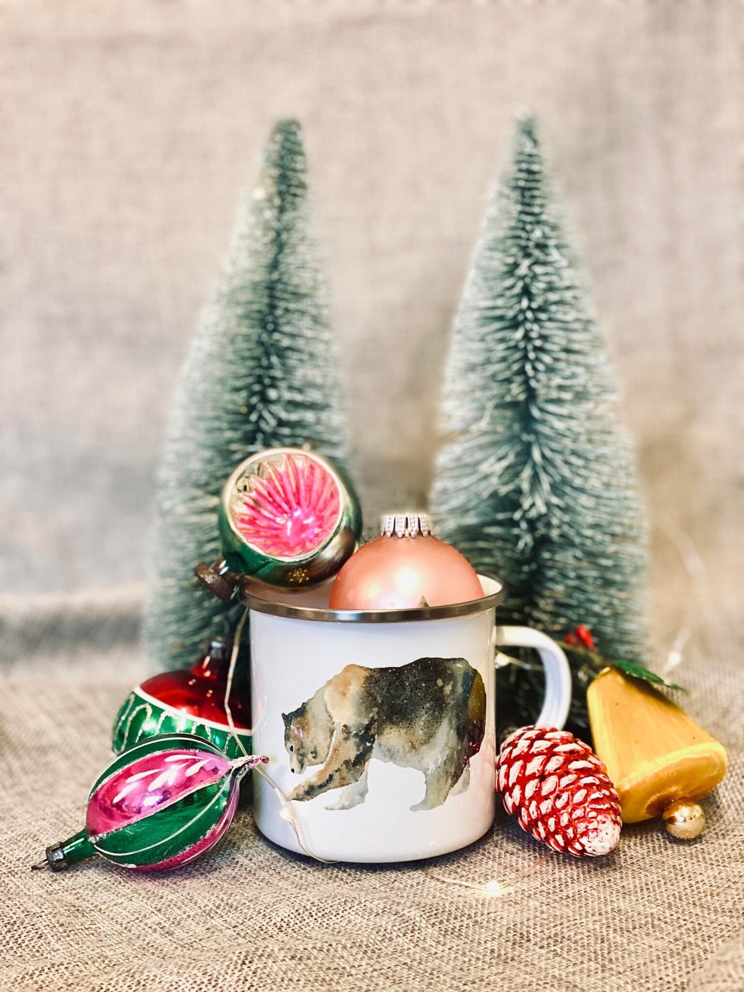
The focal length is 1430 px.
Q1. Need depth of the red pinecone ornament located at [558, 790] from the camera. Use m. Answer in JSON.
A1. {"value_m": 0.467}

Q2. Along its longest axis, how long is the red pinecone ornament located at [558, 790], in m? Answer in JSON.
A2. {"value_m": 0.050}

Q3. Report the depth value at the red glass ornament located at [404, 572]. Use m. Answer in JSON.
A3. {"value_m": 0.462}

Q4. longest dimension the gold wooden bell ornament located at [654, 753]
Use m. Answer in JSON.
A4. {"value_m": 0.063}

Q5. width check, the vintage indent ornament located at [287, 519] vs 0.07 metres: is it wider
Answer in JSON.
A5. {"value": false}

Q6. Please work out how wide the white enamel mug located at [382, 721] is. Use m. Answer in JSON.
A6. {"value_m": 0.093}

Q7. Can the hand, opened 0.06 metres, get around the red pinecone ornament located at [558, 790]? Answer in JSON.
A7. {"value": true}

